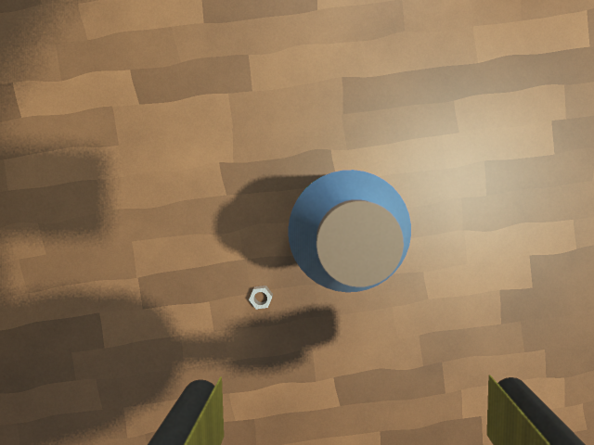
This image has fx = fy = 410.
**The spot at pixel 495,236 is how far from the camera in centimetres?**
25.7 centimetres

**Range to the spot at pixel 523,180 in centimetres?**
25.3 centimetres

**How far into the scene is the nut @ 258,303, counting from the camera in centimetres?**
26.1 centimetres

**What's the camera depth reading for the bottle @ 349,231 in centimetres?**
13.9 centimetres

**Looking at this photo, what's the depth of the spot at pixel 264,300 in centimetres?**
26.6 centimetres

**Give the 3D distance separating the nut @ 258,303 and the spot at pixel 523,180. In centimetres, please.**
18.7 centimetres

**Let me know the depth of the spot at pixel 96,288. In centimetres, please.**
26.8 centimetres

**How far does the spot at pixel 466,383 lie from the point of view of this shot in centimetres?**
26.7 centimetres

